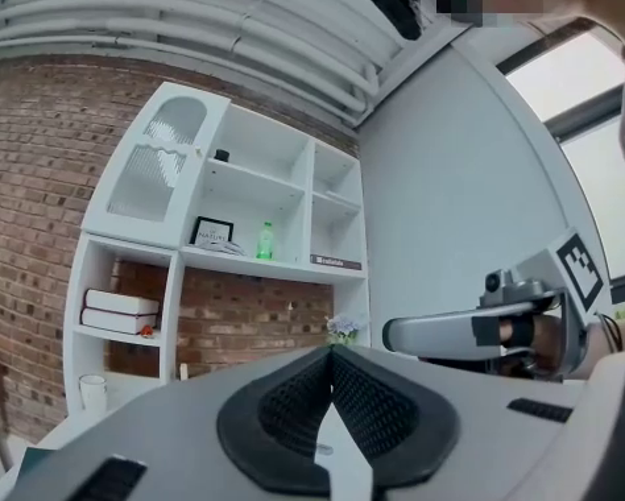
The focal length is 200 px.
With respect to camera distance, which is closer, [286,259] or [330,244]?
[286,259]

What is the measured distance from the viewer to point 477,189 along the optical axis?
2.537 ft

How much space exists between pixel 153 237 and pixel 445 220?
122.2 cm

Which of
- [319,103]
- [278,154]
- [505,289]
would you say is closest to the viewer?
[505,289]

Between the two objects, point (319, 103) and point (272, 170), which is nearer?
point (272, 170)

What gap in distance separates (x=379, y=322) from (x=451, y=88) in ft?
5.35

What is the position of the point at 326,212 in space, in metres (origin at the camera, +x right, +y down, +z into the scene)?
(0.067, -0.185, 0.957)

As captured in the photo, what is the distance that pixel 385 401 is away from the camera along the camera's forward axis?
0.208ft

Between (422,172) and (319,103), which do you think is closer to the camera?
(422,172)

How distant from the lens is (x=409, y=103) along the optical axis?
1206 mm

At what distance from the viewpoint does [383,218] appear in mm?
1291

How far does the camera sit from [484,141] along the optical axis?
743 mm

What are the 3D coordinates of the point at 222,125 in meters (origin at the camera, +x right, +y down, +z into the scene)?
(-0.390, -0.526, 0.732)

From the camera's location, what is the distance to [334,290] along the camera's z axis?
1.10 meters

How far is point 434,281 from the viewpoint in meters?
0.92

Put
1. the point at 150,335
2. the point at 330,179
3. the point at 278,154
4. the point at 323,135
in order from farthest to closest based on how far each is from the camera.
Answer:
the point at 323,135, the point at 330,179, the point at 278,154, the point at 150,335

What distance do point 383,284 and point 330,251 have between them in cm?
43.3

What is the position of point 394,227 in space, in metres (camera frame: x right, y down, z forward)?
(0.524, -0.149, 1.193)

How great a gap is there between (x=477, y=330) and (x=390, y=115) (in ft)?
5.89

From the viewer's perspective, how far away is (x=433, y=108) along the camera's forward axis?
1.02 metres

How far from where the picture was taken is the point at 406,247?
43.20 inches

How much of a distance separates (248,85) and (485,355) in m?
1.79

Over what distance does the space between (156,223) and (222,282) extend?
412 millimetres
